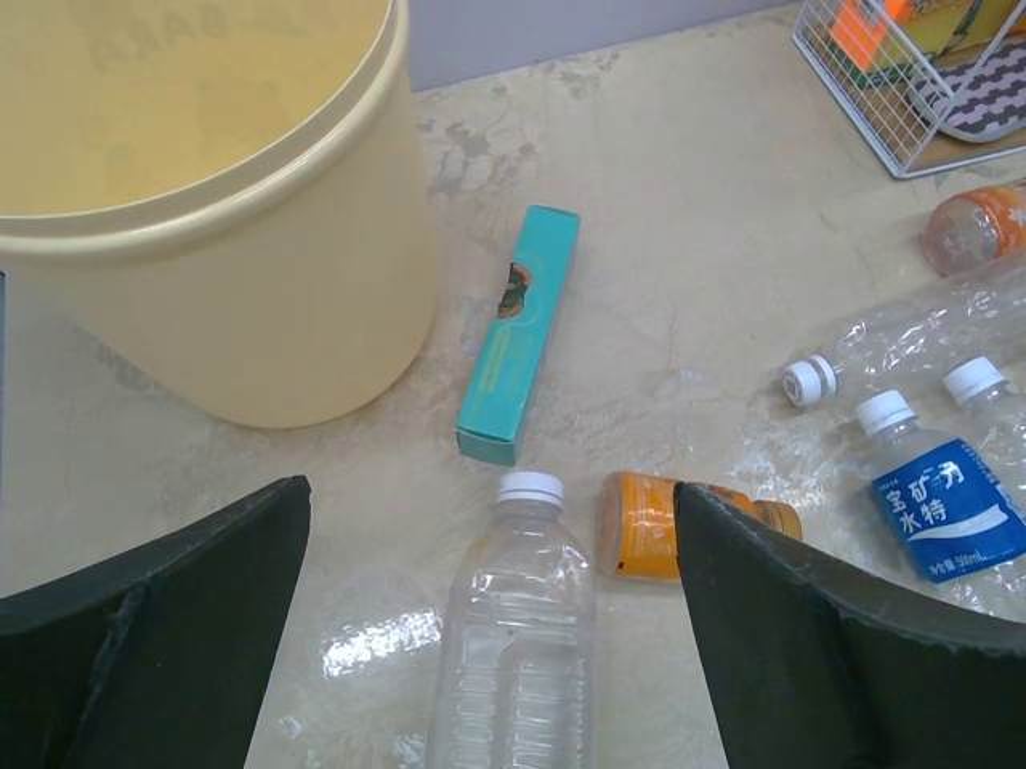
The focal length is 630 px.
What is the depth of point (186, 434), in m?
0.443
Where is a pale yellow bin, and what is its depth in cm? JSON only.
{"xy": [215, 196], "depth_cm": 22.5}
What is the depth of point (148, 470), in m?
0.432
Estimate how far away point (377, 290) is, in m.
0.346
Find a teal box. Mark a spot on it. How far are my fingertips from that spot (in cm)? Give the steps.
Where the fingertips would meet: pixel (488, 493), depth ≈ 14.8 cm
Teal box: pixel (489, 425), depth ≈ 39.3 cm
Ahead = object depth - fingertip depth = 39.3 - 14.8 = 24.5 cm
Right of the fingertips ≈ -1.3 cm
Down from the fingertips ≈ -0.2 cm
Straight-line distance = √(ahead² + right² + down²) = √(24.5² + (-1.3)² + (-0.2)²) = 24.5 cm
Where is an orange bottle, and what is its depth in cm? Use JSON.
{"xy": [635, 548], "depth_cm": 35.2}
